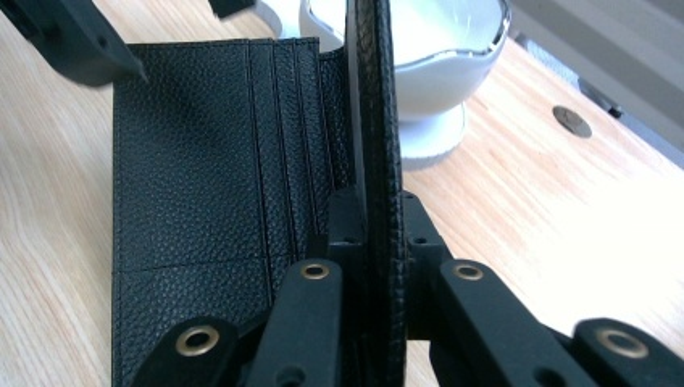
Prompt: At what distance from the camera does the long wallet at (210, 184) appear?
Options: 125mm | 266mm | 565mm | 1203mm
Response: 125mm

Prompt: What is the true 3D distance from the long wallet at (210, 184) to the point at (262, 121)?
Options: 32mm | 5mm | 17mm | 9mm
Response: 32mm

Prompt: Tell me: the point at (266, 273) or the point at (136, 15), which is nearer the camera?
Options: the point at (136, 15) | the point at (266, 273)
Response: the point at (266, 273)

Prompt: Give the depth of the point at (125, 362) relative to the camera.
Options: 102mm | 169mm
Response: 102mm

